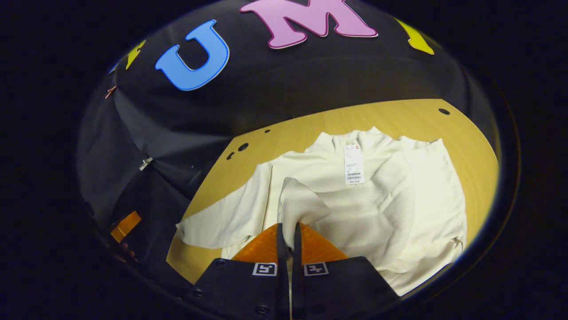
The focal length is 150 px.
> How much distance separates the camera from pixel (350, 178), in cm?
26.6 centimetres.
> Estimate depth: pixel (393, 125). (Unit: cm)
32.7 centimetres.
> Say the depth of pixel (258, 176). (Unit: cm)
36.6 centimetres.
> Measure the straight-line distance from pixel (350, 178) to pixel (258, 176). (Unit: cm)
22.6 centimetres.
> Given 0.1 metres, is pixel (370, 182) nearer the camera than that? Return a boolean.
False
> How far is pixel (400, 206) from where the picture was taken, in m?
0.153 metres.
